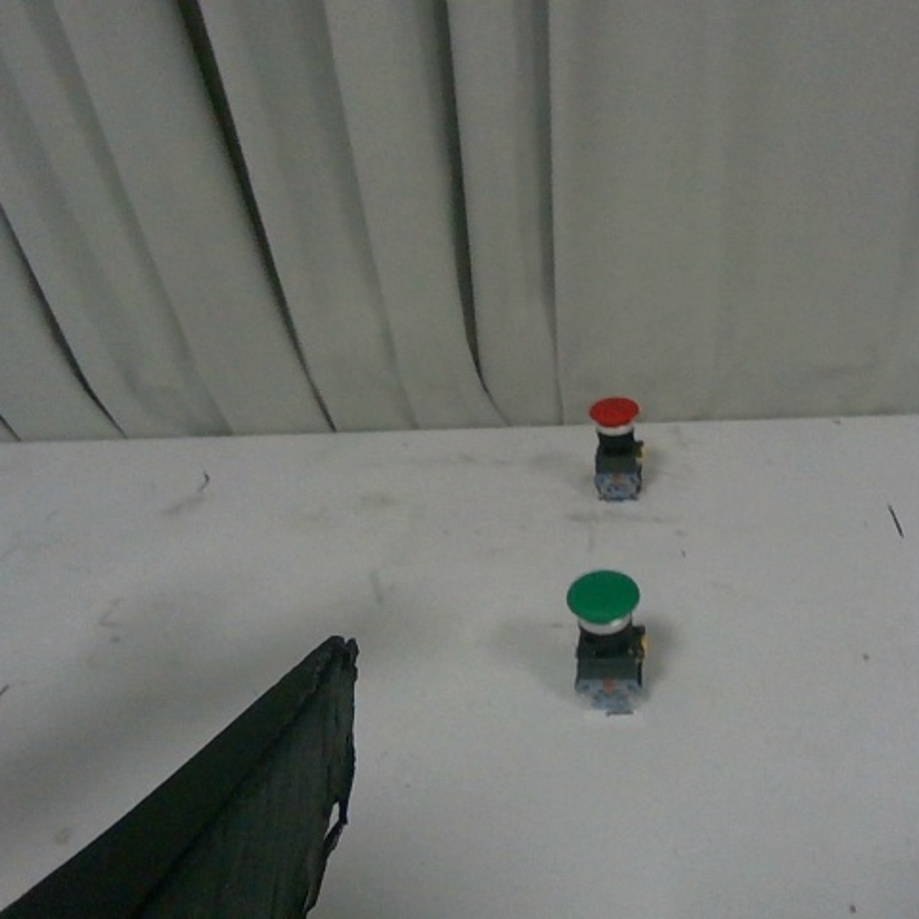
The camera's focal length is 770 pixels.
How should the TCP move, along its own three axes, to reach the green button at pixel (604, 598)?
0.7 cm right, 19.0 cm down, 23.7 cm forward
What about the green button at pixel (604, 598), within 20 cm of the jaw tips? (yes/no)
No
